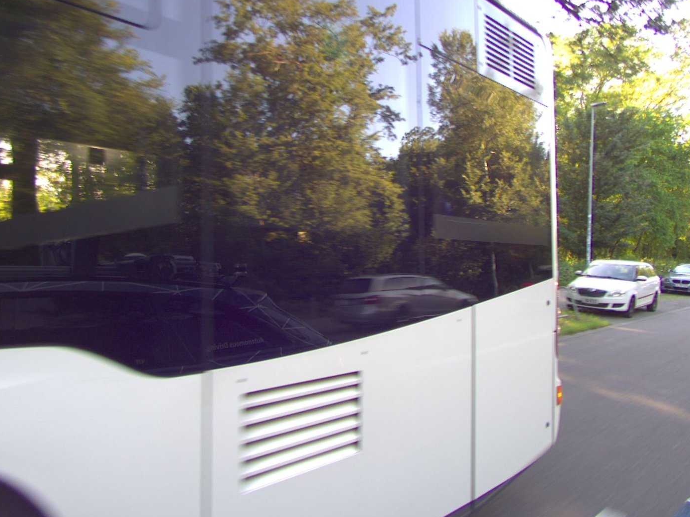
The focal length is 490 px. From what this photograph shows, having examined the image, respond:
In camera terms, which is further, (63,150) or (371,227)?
(371,227)

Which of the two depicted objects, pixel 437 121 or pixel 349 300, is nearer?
pixel 437 121

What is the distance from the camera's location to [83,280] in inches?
43.5

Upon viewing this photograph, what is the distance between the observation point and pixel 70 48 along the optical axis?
46.4 inches

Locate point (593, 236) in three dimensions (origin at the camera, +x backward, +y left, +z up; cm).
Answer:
(-2764, -1327, 114)

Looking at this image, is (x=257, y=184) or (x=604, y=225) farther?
(x=604, y=225)

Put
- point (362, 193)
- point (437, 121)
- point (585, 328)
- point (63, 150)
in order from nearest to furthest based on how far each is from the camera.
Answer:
point (63, 150), point (362, 193), point (437, 121), point (585, 328)

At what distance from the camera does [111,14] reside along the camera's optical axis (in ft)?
3.88

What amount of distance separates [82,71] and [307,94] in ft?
2.35

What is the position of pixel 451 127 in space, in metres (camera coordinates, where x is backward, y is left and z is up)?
(-2.28, -0.48, 0.57)

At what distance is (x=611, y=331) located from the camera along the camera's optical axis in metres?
11.1

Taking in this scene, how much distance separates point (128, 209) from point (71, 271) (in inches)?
391

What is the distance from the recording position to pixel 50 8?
1.09 meters

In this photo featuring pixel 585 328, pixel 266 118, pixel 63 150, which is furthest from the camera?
pixel 585 328

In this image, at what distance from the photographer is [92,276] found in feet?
3.68

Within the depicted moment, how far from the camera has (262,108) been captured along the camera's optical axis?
59.4 inches

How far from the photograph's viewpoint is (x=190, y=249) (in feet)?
4.45

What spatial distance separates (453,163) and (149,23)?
1472mm

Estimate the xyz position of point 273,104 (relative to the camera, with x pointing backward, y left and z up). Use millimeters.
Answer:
(-1545, 227, 470)

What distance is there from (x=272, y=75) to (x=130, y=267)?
0.75 metres

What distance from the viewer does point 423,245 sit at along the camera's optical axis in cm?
212

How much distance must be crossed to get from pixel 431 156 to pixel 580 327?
10.2m

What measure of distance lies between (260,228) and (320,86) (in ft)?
1.70
